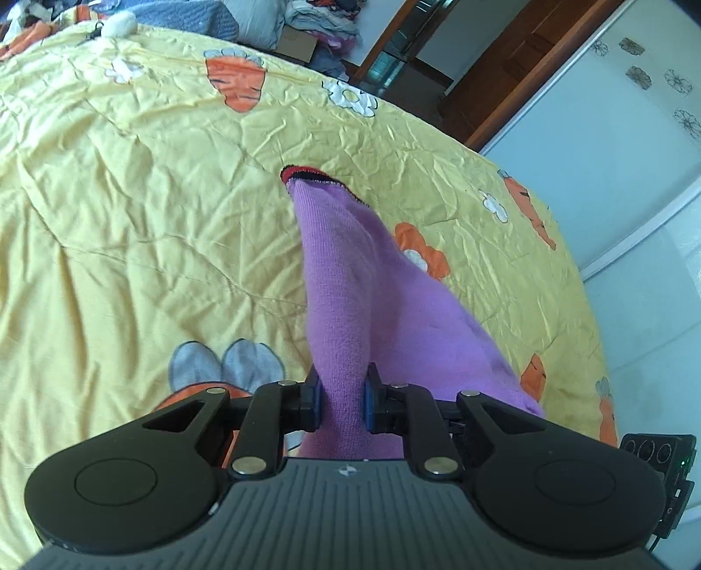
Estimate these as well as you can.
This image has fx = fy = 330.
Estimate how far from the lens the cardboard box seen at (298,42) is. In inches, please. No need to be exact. Roughly 54 inches.
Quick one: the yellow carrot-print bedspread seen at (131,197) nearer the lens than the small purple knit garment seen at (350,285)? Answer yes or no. No.
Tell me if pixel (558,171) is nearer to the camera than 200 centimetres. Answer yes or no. Yes.
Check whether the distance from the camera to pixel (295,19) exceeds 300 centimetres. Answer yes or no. No.
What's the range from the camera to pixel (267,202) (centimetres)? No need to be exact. Roughly 28 centimetres.
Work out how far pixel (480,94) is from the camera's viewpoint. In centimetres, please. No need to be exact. Roughly 188 centimetres.
